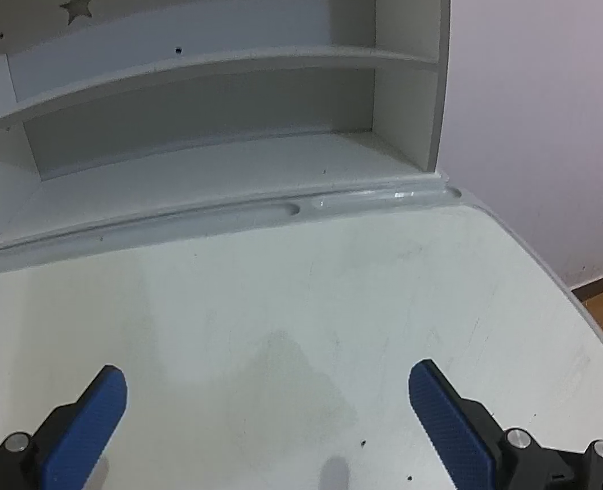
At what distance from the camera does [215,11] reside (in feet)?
1.142

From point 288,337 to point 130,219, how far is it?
173mm

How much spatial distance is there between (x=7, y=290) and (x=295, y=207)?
0.220m

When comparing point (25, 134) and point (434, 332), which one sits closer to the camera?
point (434, 332)

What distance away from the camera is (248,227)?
0.231m

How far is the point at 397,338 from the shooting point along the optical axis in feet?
0.487

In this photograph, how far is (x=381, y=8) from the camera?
366mm

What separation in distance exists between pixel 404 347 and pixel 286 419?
60mm

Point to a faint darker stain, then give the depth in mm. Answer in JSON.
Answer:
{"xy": [290, 382], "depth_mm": 131}

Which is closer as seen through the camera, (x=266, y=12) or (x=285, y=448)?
(x=285, y=448)

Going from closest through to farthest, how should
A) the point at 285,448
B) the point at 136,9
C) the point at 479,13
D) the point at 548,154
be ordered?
the point at 285,448 < the point at 136,9 < the point at 479,13 < the point at 548,154

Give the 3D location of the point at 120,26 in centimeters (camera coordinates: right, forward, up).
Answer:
(-21.1, 32.4, 27.5)

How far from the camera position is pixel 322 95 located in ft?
1.439

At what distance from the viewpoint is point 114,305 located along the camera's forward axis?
0.548 ft

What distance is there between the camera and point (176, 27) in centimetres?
34.6

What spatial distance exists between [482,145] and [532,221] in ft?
0.922

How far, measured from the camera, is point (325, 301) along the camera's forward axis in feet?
0.558

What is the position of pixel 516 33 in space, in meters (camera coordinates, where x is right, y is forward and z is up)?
(0.380, 0.438, 0.371)
